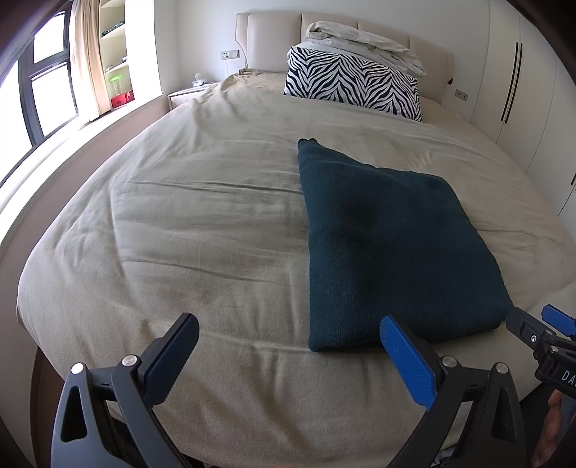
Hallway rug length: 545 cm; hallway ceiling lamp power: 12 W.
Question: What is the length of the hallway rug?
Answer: The hallway rug is 545 cm long.

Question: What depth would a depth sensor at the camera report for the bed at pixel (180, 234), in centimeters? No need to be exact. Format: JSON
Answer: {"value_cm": 24}

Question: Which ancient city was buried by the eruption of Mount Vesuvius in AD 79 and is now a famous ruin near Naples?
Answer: Pompeii

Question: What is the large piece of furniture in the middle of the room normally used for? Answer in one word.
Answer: Sleeping

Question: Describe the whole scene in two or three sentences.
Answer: A bedroom is seen from above the foot of a bed with a beige cover, with a dark teal piece of fabric lying on it and a zebra-striped pillow near the headboard. There is a window on the left and pale wardrobe doors with dark handles on the right. Black and blue gripper fingers reach in from the bottom of the picture.

